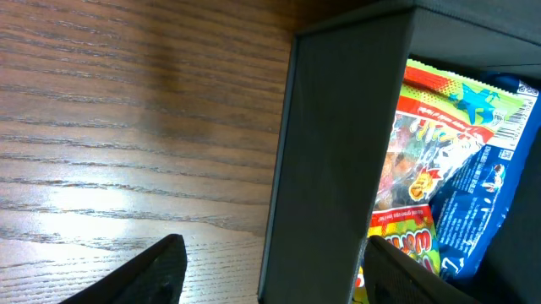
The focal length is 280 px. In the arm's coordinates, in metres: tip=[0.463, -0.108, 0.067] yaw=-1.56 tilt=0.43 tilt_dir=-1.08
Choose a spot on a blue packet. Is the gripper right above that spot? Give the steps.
Blue packet: pixel (470, 203)
Spot straight below the gripper: (224, 178)
Offset right in the picture ≈ 0.172 m
Offset up in the picture ≈ -0.029 m
Picture right, in the arm's axes = (cos(yaw), sin(yaw)) = (cos(-1.56), sin(-1.56)) = (0.011, -1.000)
Picture up, in the arm's axes = (-sin(yaw), cos(yaw)) = (1.000, 0.011)
Move = offset right × picture right + offset up × picture up = 0.172 × (0.011, -1.000) + (-0.029) × (1.000, 0.011) = (-0.027, -0.172) m
New position = tip + move = (0.463, -0.108) + (-0.027, -0.172) = (0.436, -0.280) m
Length of the move = √((-0.027)² + (-0.172)²) = 0.174 m
Lined up (within 0.02 m)? 0.174 ≥ 0.02, so no
